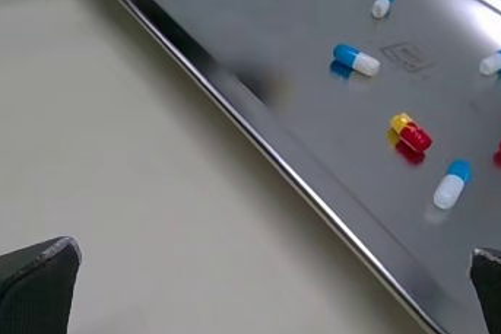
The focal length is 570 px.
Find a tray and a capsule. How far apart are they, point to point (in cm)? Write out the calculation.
Tray: pixel (250, 8), depth: about 26.7 cm
Capsule: pixel (364, 63), depth: about 23.7 cm
Offset across the image: about 5.8 cm
Depth offset = 26.7 - 23.7 = 3.0 cm
Distance = sqrt(offset across the image^2 + depth offset^2) = sqrt(5.8^2 + 3.0^2) = 6.5 cm
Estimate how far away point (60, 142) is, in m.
0.195
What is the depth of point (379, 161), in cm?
20.4
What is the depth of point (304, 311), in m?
0.158
